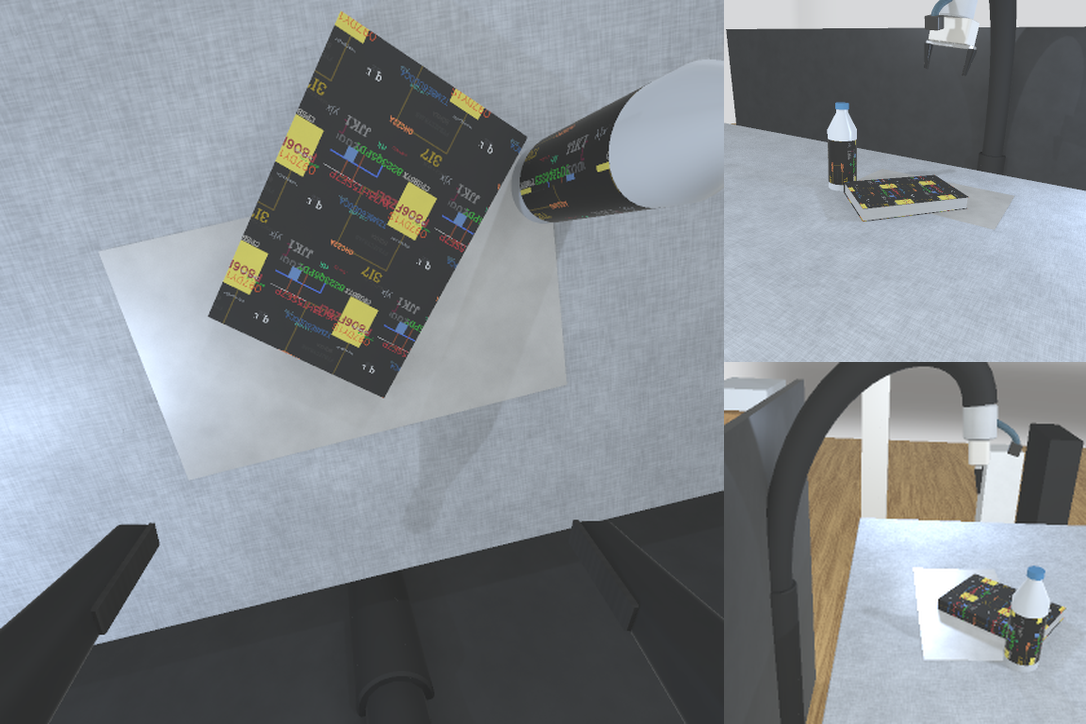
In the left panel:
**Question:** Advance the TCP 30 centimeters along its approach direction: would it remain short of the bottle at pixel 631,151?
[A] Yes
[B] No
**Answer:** B

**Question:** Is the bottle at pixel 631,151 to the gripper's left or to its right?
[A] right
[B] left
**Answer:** A

